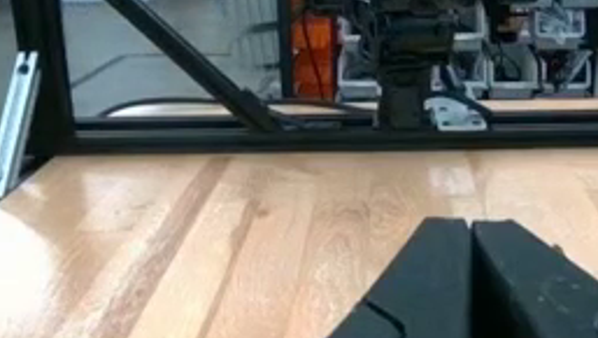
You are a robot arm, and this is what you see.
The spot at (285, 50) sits 2.756m from the camera.
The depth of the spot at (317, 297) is 0.500m.
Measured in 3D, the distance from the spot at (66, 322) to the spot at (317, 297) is 0.154m.
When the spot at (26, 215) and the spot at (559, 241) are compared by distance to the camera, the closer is the spot at (559, 241).
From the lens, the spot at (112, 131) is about 0.805m away.
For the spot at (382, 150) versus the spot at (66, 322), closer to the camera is the spot at (66, 322).
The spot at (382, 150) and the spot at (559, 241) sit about 0.240m from each other.
